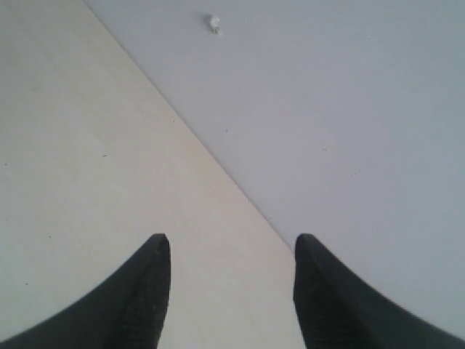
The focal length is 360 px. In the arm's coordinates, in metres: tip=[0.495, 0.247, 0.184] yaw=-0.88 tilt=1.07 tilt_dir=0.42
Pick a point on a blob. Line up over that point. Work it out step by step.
Blob: at (213, 23)
Spot straight below the gripper: below the image
Offset right in the image: about 0.028 m
Offset up in the image: about 0.295 m
Image right, in the arm's axes = (cos(yaw), sin(yaw)) = (cos(-0.88), sin(-0.88)) = (0.637, -0.771)
Image up, in the arm's axes = (-sin(yaw), cos(yaw)) = (0.771, 0.637)
Move = offset right * image right + offset up * image up = 0.028 * (0.637, -0.771) + 0.295 * (0.771, 0.637) = (0.245, 0.166) m
New position = tip + move = (0.495, 0.247) + (0.245, 0.166) = (0.740, 0.413) m
Length of the move = sqrt(0.245^2 + 0.166^2) = 0.296 m
Lined up before the move (within 0.02 m)? 0.296 >= 0.02, so no
